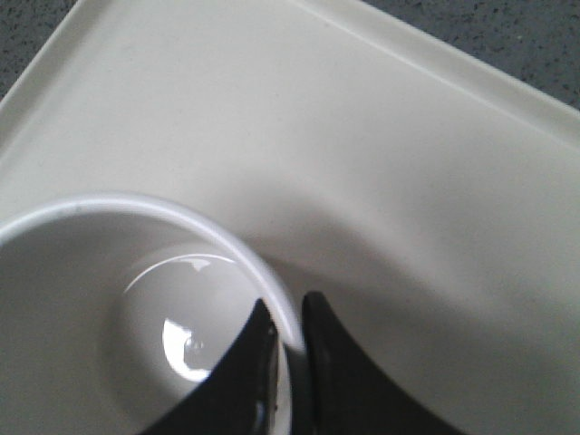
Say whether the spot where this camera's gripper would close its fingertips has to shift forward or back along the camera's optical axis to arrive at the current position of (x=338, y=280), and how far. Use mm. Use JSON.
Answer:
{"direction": "forward", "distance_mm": 64}

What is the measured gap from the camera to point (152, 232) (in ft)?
0.46

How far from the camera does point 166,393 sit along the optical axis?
166mm

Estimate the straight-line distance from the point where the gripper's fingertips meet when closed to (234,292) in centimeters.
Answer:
5.9

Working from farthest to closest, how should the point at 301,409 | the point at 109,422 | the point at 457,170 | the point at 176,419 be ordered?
the point at 457,170, the point at 109,422, the point at 301,409, the point at 176,419

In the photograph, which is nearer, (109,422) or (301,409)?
(301,409)

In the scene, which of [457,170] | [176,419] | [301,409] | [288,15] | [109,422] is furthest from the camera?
[288,15]

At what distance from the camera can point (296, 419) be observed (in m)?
0.09

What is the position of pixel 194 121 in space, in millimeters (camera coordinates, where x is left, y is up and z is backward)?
(42, 38, -202)

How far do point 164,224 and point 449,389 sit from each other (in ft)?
0.40

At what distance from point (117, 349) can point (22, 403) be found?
0.04 m

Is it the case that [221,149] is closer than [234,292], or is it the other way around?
[234,292]

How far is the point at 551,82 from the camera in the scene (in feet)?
0.61

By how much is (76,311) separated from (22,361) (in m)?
0.02

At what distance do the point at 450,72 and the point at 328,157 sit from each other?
6.2cm

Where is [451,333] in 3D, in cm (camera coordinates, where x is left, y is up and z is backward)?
(-6.3, -4.8, -17.2)

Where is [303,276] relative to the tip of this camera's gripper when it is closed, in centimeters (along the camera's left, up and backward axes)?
(-0.4, 0.3, -6.6)

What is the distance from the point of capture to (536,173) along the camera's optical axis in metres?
0.18

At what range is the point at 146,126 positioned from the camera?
20.4cm

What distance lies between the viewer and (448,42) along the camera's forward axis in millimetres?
196

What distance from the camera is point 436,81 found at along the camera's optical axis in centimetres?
19.1

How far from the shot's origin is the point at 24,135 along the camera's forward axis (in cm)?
21.0

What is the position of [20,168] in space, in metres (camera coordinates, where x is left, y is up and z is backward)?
(0.123, 0.018, -0.207)

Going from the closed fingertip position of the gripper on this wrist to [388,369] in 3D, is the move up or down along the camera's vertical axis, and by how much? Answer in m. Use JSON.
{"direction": "down", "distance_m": 0.030}

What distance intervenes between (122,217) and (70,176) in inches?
4.07

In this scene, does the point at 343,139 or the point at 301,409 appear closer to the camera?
the point at 301,409

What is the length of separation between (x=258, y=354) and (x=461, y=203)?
127 mm
